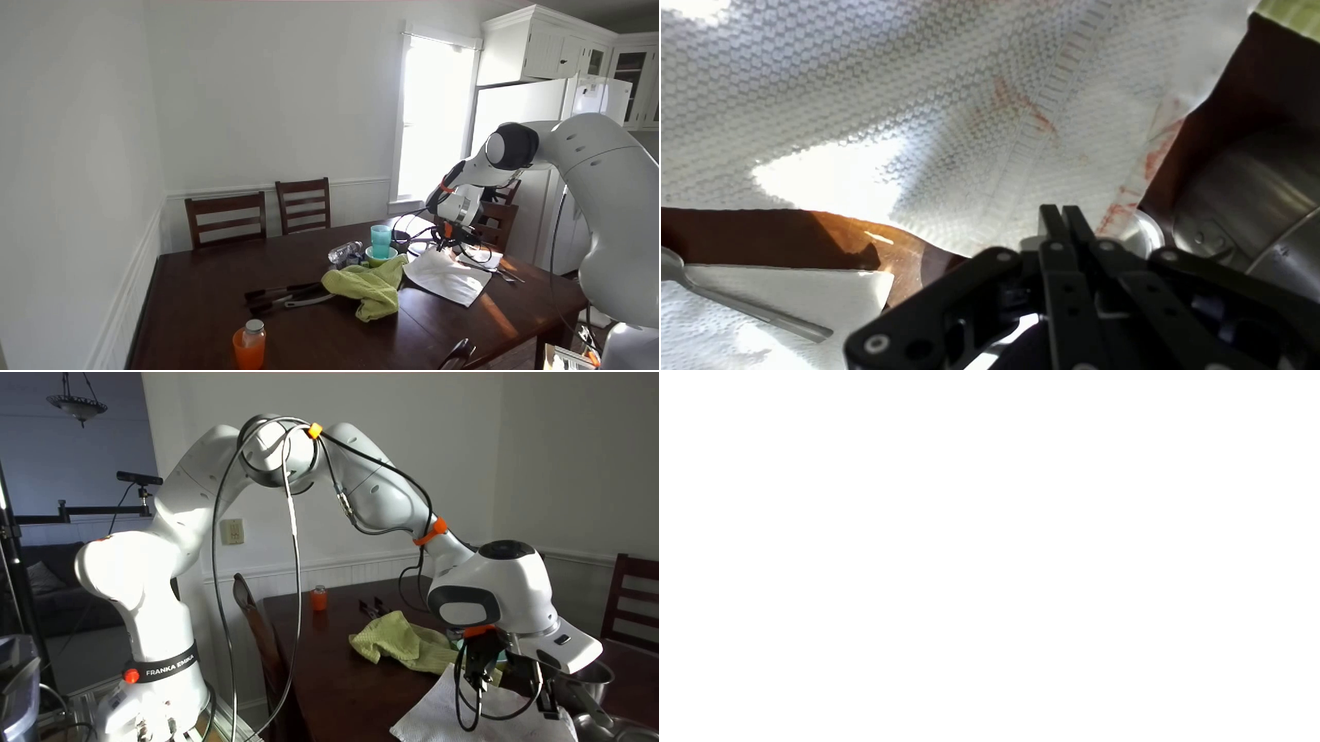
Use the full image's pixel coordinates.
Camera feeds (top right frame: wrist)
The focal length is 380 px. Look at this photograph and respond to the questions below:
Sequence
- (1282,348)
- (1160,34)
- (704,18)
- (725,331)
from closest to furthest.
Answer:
(1282,348) < (704,18) < (1160,34) < (725,331)

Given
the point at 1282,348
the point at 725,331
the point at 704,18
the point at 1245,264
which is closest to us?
the point at 1282,348

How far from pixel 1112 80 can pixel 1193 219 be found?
0.133 metres

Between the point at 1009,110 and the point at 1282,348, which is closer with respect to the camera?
the point at 1282,348

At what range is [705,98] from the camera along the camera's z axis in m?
0.161

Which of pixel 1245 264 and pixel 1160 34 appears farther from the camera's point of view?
pixel 1245 264

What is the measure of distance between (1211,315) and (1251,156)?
18.4cm

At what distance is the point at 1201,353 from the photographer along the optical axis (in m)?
0.073

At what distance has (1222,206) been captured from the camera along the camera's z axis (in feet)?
0.816

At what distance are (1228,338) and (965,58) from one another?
0.483ft

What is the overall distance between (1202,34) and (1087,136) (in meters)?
0.075

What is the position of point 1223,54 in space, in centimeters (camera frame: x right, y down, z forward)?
(11.8, -6.8, 19.4)

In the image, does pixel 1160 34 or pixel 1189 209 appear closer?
pixel 1160 34

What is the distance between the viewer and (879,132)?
7.21 inches

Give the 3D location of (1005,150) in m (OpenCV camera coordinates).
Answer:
(0.007, -0.021, 0.214)

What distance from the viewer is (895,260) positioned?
254 millimetres

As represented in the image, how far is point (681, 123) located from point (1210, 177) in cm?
30.5

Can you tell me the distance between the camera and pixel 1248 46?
0.743 ft

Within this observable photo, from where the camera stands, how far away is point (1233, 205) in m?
0.243

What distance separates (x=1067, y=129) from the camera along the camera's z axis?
212 mm

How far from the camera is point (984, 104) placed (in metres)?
0.193

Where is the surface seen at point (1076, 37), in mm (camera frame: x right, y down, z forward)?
(41, -73, 185)

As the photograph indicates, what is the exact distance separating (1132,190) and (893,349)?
18.5 centimetres
